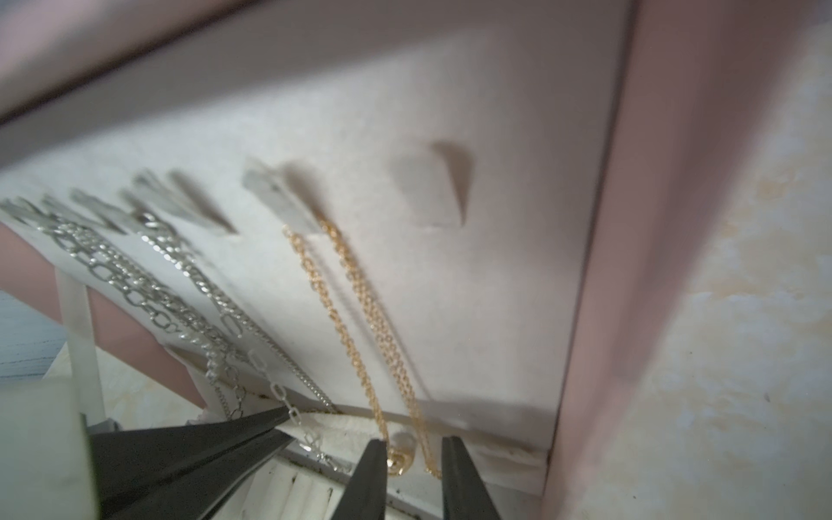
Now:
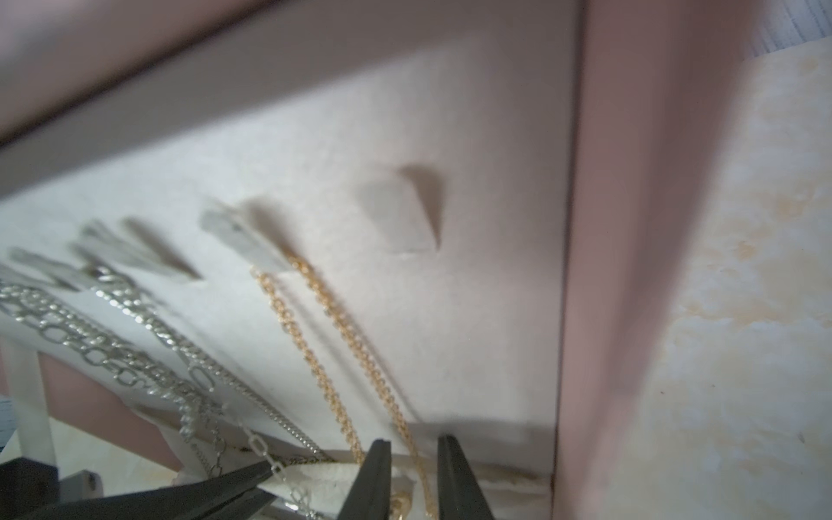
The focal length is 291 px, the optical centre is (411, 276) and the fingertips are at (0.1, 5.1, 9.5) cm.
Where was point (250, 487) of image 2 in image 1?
[269, 428]
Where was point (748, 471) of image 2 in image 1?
[717, 427]
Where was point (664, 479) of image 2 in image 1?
[641, 436]
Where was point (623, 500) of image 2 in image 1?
[608, 466]
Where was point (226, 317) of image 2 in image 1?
[256, 271]
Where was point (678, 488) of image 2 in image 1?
[654, 444]
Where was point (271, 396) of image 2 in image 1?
[291, 349]
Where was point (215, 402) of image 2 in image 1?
[240, 349]
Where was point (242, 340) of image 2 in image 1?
[268, 295]
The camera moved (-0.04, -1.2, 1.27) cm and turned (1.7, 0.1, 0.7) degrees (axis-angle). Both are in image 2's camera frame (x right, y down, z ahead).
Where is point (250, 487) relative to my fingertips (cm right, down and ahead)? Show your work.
In image 1: (269, 428)
Lens distortion: small
With the camera's turn undone = (269, 428) rotated by (-1.7, -0.1, -0.7) degrees = (268, 441)
Shift in y = 441 - 487 = -46 px
Pixels from centre = 441 - 276 = 165 px
Depth = (focal length × move down - pixels from centre × move ahead) / shift = (291 × (-1.2) - 165 × 1.27) / (-46) = (-349.2 - 209.55) / (-46) = -558.75 / (-46) = 12.1 cm
Right of the camera ≈ -6.7 cm
Down from the camera ≈ 8.1 cm
Offset = (right, down, depth) - fingertips = (-6.7, 8.1, 12.1) - (0.1, 5.1, 9.5) = (-6.8, 3.0, 2.6) cm
If I closed now, would that point be between the fingertips? no
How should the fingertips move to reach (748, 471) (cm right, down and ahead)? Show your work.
In image 1: (717, 427)
Lens distortion: small
With the camera's turn undone = (717, 427) rotated by (-1.7, -0.1, -0.7) degrees = (723, 434)
Shift in y = 434 - 471 = -37 px
Pixels from centre = 434 - 276 = 158 px
Depth = (focal length × move down - pixels from centre × move ahead) / shift = (291 × (-1.2) - 158 × 1.27) / (-37) = (-349.2 - 200.66) / (-37) = -549.86 / (-37) = 14.9 cm
Right of the camera ≈ 17.4 cm
Down from the camera ≈ 9.3 cm
Offset = (right, down, depth) - fingertips = (17.4, 9.3, 14.9) - (0.1, 5.1, 9.5) = (17.3, 4.2, 5.4) cm
If I closed now, would that point be between the fingertips? no
